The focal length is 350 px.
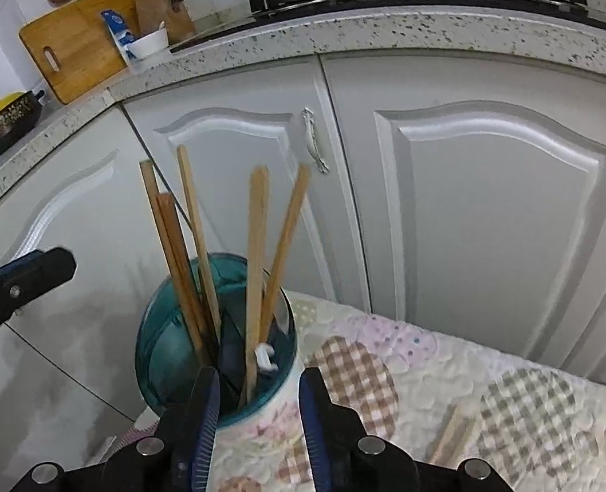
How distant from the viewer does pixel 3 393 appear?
447 millimetres

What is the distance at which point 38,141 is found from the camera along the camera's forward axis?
464 mm

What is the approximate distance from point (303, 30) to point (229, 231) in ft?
1.699

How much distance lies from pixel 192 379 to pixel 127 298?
1.808ft

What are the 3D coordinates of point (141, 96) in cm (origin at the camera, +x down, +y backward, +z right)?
(-29.4, -57.7, -29.1)

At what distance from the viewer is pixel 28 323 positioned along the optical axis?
50.4 cm

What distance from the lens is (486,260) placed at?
1.637 ft

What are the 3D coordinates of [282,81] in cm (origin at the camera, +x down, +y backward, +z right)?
(-22.7, -45.0, -2.1)

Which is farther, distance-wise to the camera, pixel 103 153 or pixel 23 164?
pixel 103 153

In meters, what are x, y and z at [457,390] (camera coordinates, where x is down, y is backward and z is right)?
(0.121, -0.271, 0.140)

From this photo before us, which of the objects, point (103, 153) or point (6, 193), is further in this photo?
point (103, 153)

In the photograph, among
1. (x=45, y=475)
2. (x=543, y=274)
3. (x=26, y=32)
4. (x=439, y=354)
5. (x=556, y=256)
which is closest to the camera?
(x=45, y=475)

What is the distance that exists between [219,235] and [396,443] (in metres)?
0.666

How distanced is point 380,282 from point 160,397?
1.715 feet

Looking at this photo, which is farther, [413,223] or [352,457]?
[413,223]

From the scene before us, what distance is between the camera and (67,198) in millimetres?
557

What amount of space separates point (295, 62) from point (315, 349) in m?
0.353

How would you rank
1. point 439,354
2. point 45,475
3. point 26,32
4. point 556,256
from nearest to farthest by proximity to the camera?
1. point 45,475
2. point 439,354
3. point 556,256
4. point 26,32

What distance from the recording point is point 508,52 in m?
0.271

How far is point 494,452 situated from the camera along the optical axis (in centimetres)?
22.1

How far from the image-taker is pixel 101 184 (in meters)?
0.618

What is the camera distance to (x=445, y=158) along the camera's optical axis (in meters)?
0.424

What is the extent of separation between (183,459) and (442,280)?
57.8 centimetres
